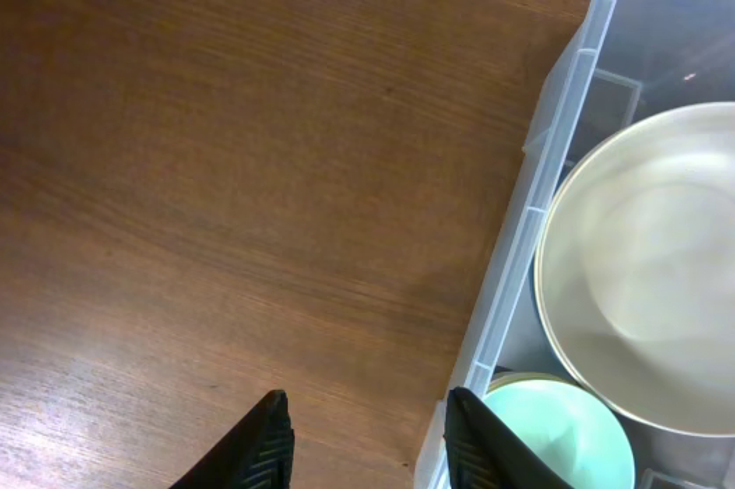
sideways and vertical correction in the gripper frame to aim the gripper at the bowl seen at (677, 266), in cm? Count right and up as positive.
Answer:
(+22.0, -8.0)
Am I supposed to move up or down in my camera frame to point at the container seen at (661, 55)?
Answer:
up
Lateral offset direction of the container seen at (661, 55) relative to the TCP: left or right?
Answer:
right
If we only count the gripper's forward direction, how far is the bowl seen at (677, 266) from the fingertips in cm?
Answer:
21.9
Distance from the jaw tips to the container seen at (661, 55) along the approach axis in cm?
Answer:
29.0
